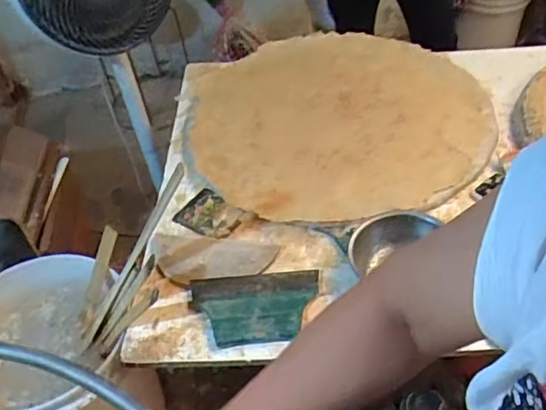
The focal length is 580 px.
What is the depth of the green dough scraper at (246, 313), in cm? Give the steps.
Endpoints: (190, 303), (318, 292)
Physical size: about 19.2 cm
Size in the image = sqrt((318 - 190)^2 + (303 - 292)^2) = 128 px
Depth = focal length * physical size / size in the image = 580 * 19.2 / 128 = 87.0 cm
